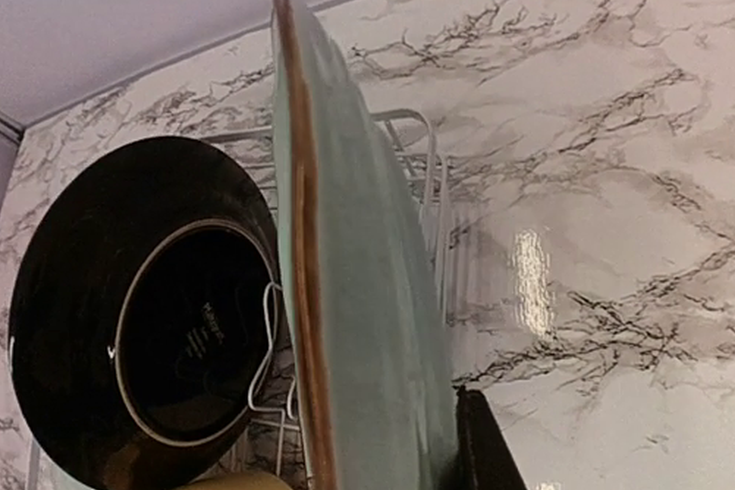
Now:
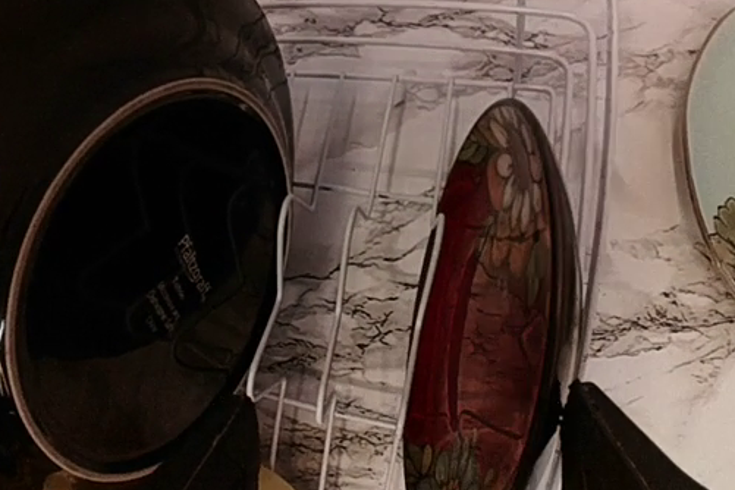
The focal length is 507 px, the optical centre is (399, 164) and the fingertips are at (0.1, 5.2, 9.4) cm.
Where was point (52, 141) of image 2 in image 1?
[130, 265]
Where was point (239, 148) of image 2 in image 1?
[238, 258]
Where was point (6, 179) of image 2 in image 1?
[110, 287]
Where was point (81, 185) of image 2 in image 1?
[146, 284]
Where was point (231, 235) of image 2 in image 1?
[239, 310]
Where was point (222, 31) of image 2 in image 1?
[219, 192]
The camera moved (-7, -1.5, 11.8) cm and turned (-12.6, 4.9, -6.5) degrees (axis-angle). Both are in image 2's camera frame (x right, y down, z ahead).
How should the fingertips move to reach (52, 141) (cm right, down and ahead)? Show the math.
In image 1: (130, 265)
Lens distortion: too large to triangulate
Depth ≈ 9.2 cm
Right of the camera ≈ -7.6 cm
Down from the camera ≈ -0.5 cm
From the fingertips = (right, down, depth) − fingertips = (-7.6, -0.5, 9.2) − (0.1, 5.2, 9.4) = (-7.7, -5.7, -0.2) cm
Between the fingers? no
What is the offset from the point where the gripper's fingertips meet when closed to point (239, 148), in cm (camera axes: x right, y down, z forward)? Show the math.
In image 1: (238, 258)
Lens distortion: too large to triangulate
Depth ≈ 16.1 cm
Right of the camera ≈ -5.3 cm
Down from the camera ≈ -0.5 cm
From the fingertips = (right, down, depth) − fingertips = (-5.3, -0.5, 16.1) − (0.1, 5.2, 9.4) = (-5.4, -5.7, 6.7) cm
Between the fingers? no
